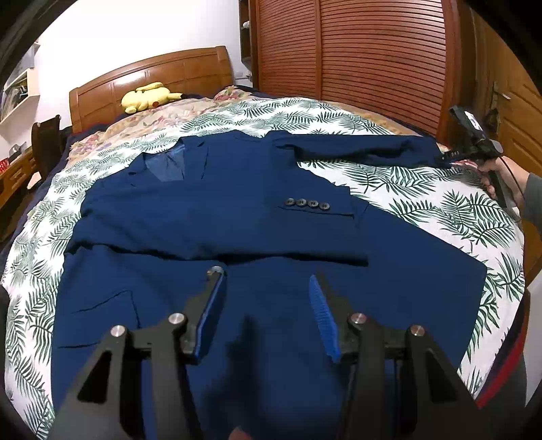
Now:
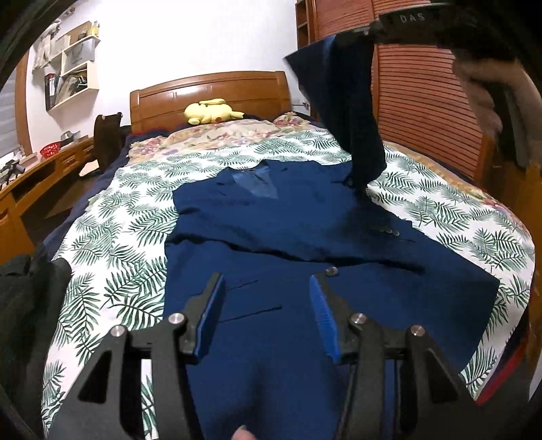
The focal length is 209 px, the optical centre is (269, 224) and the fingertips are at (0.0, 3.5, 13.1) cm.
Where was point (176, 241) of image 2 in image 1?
[73, 250]
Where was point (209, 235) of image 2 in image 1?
[97, 238]
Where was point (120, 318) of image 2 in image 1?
[35, 339]
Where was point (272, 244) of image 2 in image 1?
[152, 242]
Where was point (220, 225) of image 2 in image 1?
[109, 225]
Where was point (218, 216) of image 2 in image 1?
[113, 214]
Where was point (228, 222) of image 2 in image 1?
[120, 220]
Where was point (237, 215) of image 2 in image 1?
[135, 208]
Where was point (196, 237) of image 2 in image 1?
[87, 243]
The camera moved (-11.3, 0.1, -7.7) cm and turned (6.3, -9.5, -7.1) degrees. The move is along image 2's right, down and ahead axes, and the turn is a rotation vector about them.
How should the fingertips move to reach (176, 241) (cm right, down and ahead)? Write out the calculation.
In image 1: (73, 250)
Lens distortion: too large to triangulate
Depth ≈ 33.8 cm
Right of the camera ≈ -16.2 cm
Down from the camera ≈ 2.9 cm
Offset = (right, down, depth) - fingertips = (-16.2, 2.9, 33.8) - (0.0, 3.5, 13.1) = (-16.2, -0.6, 20.7) cm
Between the fingers? no
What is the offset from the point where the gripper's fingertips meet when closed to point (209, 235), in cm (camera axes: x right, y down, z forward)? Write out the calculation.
In image 1: (97, 238)
Lens distortion: too large to triangulate
Depth ≈ 33.5 cm
Right of the camera ≈ -9.8 cm
Down from the camera ≈ 1.7 cm
Offset = (right, down, depth) - fingertips = (-9.8, 1.7, 33.5) - (0.0, 3.5, 13.1) = (-9.8, -1.8, 20.4) cm
Between the fingers? no
